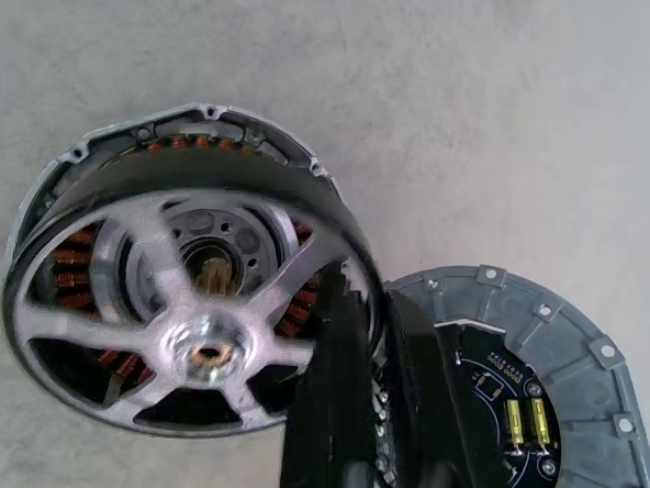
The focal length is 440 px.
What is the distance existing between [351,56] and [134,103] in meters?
0.084

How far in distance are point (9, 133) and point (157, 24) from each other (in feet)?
0.185

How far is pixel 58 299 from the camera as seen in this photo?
0.091m

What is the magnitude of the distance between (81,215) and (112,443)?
10.8 cm

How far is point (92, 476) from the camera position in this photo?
0.483 feet

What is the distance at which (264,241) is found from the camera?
11.1 centimetres

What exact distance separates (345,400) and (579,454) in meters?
0.065

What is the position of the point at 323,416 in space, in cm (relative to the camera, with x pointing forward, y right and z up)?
(6.4, 0.0, -2.5)

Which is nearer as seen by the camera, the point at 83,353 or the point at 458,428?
the point at 458,428

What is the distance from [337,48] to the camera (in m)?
0.167

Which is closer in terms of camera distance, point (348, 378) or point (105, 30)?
point (348, 378)

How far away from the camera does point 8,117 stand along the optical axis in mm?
127

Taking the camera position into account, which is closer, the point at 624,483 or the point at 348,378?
the point at 348,378

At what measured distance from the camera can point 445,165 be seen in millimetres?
200

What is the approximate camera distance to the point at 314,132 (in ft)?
0.555

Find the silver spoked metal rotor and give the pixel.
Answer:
(193, 310)

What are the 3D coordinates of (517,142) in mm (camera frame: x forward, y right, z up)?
(216, 97, 51)

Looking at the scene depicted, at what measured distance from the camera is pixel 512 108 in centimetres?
21.1
